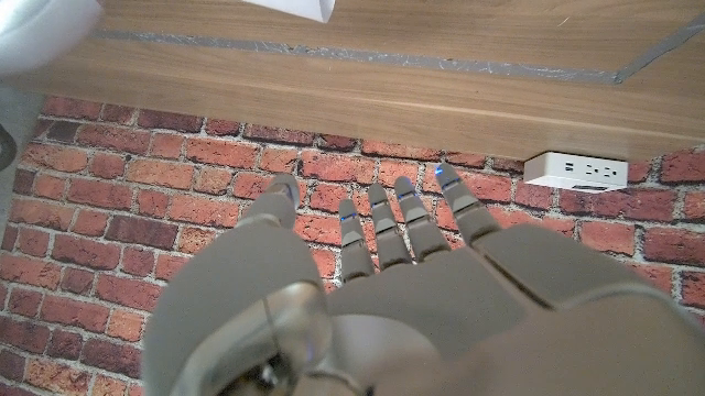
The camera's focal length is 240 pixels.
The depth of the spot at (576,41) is 23.5 centimeters.
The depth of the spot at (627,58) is 24.3 centimeters.
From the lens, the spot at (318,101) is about 43.5 centimeters away.
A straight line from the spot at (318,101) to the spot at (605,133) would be 45.2 centimeters long.
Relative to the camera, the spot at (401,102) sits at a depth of 39.1 centimeters.
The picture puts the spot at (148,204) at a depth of 60.4 centimeters.
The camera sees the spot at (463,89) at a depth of 33.2 centimeters.
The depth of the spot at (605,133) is 37.3 centimeters.
